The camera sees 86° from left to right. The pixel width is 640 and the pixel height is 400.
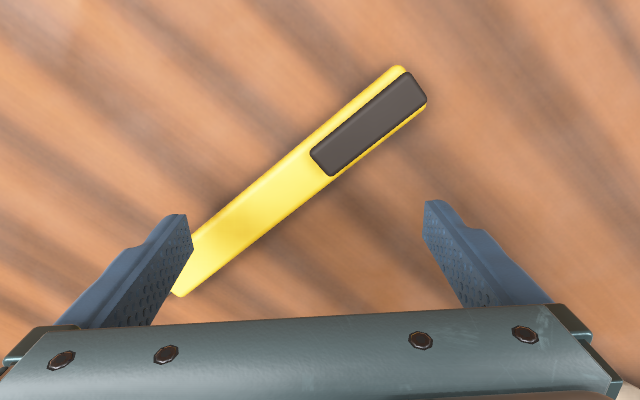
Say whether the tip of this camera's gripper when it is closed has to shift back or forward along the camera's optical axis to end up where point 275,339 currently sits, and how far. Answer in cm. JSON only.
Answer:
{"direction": "back", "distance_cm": 9.4}

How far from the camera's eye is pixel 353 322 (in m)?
0.073

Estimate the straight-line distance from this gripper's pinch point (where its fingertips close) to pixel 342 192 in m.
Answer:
0.036

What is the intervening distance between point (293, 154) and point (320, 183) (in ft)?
0.067

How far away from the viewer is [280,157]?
0.593ft

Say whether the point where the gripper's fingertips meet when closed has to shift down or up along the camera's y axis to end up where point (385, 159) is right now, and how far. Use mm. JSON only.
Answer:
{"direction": "up", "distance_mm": 34}

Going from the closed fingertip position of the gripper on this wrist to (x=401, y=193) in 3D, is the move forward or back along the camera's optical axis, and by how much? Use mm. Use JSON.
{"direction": "forward", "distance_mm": 28}

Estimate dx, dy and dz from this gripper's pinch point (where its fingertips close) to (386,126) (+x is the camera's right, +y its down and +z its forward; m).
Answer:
(0.038, -0.047, -0.003)

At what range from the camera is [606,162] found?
0.613ft

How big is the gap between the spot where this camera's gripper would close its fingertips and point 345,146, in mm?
42

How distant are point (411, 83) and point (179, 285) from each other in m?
0.168

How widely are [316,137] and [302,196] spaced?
0.032 metres

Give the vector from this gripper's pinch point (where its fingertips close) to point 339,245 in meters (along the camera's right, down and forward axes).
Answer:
(0.018, 0.015, 0.040)

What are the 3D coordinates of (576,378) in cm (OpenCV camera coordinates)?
(4.4, 3.1, 5.8)

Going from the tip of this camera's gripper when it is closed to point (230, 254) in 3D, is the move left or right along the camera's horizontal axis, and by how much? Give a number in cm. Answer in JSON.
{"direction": "left", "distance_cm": 4.5}

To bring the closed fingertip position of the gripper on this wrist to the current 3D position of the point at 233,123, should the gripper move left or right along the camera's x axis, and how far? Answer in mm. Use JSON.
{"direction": "left", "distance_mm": 38}

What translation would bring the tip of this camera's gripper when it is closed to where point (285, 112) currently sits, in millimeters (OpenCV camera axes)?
(-11, -56, 8)

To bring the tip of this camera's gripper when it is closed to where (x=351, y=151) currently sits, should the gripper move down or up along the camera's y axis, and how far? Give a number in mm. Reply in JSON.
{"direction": "up", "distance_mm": 36}

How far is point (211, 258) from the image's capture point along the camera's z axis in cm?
19.4

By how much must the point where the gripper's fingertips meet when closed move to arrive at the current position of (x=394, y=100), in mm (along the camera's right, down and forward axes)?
(40, -58, -7)
